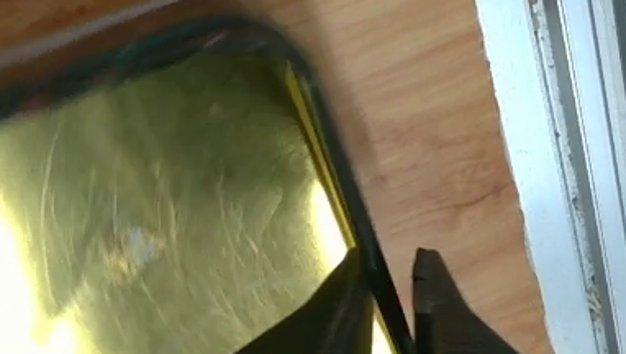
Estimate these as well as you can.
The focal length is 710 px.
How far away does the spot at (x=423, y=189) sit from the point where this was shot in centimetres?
18.2 cm.
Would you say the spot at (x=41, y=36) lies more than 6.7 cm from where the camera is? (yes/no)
Yes.
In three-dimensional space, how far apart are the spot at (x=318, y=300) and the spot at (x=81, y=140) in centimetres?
7.4 cm.
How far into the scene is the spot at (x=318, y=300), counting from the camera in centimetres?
10.9 cm.
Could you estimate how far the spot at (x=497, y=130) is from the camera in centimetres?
17.9 cm.
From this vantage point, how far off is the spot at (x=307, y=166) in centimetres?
16.9 cm.
